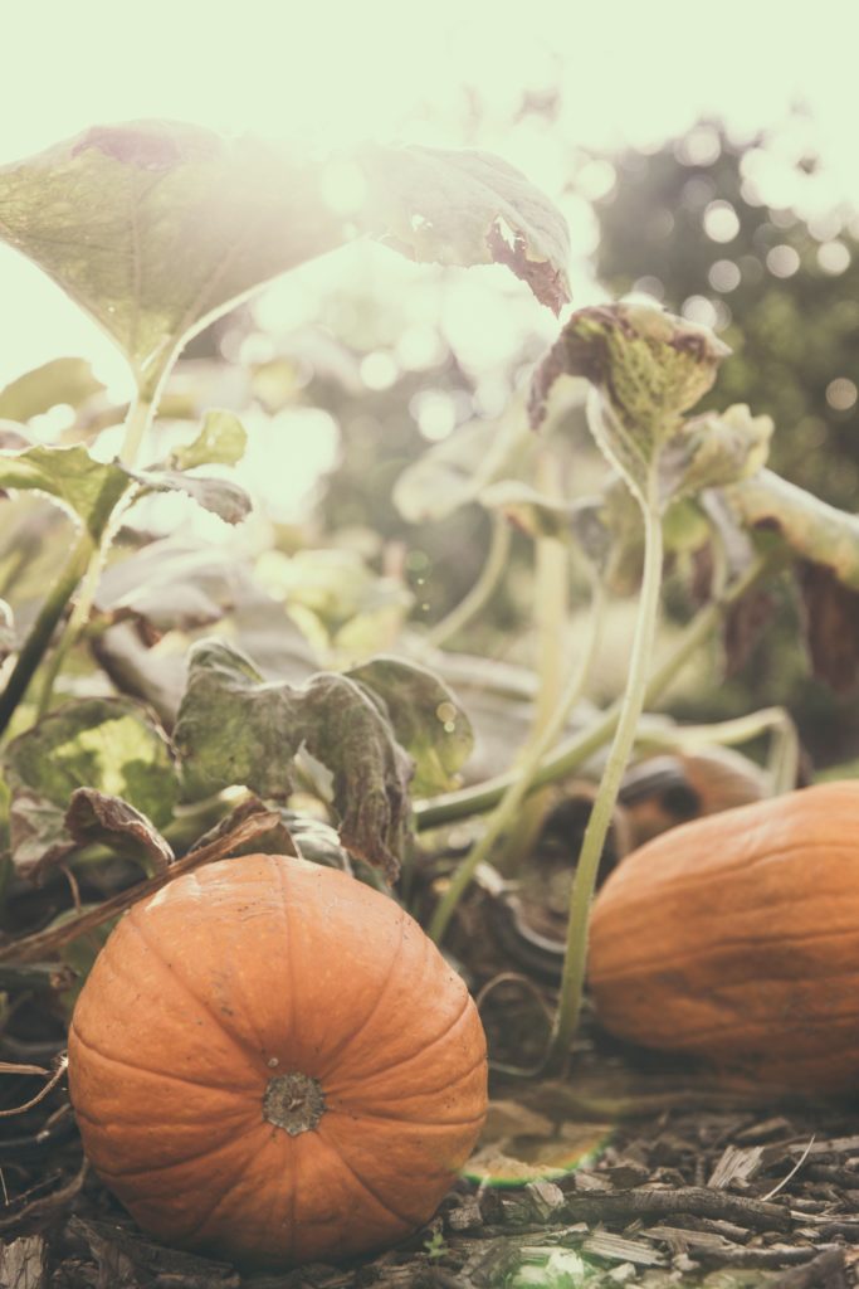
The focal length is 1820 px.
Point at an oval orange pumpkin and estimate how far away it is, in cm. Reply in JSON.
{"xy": [277, 1064], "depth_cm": 88.5}
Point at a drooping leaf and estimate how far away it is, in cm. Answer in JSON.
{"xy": [279, 730], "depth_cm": 96.2}
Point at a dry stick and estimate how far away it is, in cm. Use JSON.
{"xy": [678, 1205], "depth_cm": 93.9}
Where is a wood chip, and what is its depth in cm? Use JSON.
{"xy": [623, 1249], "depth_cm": 89.5}
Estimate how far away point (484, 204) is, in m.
0.934
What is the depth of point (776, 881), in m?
1.097
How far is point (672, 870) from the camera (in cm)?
116.4
